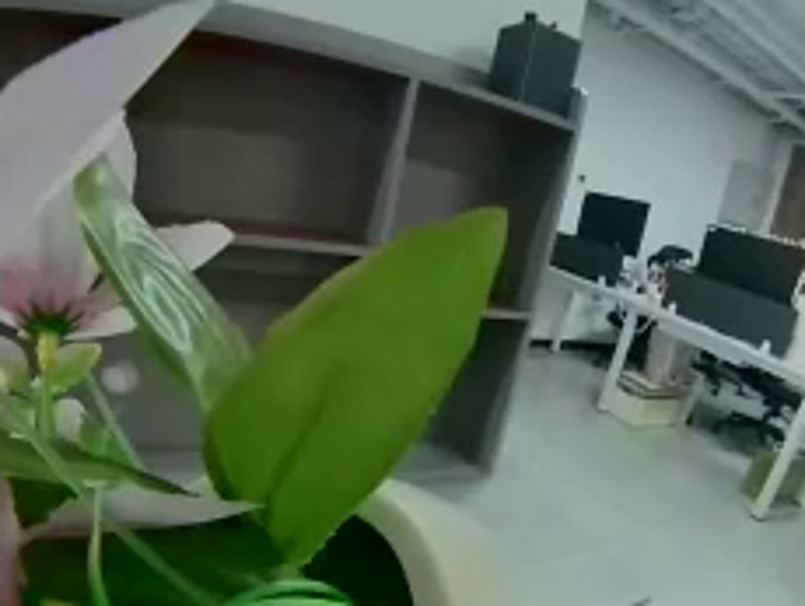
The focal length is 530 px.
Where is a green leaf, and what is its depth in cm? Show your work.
Location: (348, 383)
Opposite edges: (242, 496), (502, 211)
Size in pixels = √((502 − 242)² + (496 − 211)²) = 386 px
True size ≈ 8.0 cm
Distance from the camera = focal length × true size ÷ size in pixels = 530 × 8.0 ÷ 386 = 11.0 cm
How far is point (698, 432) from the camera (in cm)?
313.3
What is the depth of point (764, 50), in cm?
318.7
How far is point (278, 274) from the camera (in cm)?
70.8
